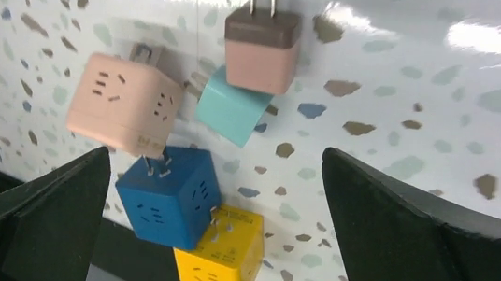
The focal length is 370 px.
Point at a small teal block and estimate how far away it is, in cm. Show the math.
Pixel: (231, 109)
Endpoints: (204, 90), (257, 122)
Apparent span = sqrt((257 - 204)^2 + (122 - 90)^2) = 62 px
True span: about 4.1 cm
Depth = focal length * true span / apparent span = 370 * 4.1 / 62 = 24.5 cm
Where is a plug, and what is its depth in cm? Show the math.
Pixel: (262, 36)
Endpoints: (251, 90), (267, 9)
Apparent span = sqrt((267 - 251)^2 + (90 - 9)^2) = 83 px
True span: about 4.9 cm
Depth = focal length * true span / apparent span = 370 * 4.9 / 83 = 21.8 cm
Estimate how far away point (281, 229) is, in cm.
32.0
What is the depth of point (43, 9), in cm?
30.9
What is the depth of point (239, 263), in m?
0.283
